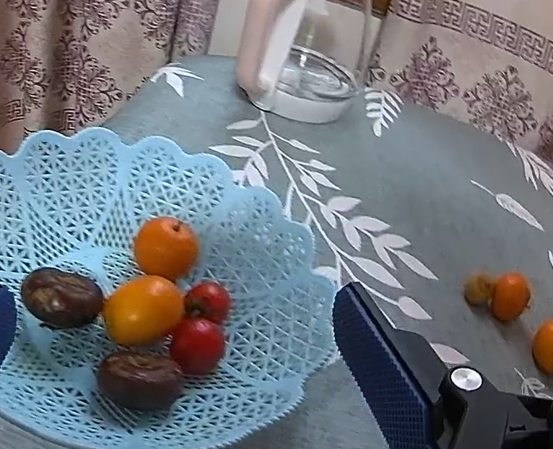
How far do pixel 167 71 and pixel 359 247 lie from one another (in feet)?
1.10

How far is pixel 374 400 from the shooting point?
98mm

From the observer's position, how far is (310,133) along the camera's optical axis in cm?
48.5

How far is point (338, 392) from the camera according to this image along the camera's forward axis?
25.1cm

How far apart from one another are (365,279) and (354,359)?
0.750ft

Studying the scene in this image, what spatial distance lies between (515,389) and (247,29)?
1.308ft

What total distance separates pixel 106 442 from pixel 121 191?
0.18 m

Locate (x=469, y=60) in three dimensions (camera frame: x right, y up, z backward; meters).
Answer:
(0.331, 0.251, -0.648)

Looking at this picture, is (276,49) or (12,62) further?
(12,62)

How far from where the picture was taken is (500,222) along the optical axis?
45.3 centimetres

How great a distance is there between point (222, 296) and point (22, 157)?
0.482ft

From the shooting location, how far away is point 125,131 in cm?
36.2

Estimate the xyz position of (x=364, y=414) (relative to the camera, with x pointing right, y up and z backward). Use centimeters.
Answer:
(5.6, -11.2, -24.4)

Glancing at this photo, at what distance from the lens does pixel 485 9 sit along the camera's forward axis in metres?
0.60

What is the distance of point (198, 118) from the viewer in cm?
42.3

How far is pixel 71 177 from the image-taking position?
26.3 centimetres

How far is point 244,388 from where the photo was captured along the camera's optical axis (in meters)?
0.21

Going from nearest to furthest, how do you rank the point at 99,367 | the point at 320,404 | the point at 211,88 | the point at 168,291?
the point at 99,367, the point at 168,291, the point at 320,404, the point at 211,88

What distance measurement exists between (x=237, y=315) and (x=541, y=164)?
1.978 feet

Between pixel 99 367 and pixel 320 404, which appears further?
pixel 320 404

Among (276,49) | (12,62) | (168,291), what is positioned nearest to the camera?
(168,291)

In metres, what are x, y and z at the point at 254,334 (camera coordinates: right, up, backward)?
(-0.011, -0.062, -0.246)

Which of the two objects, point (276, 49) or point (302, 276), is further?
point (276, 49)
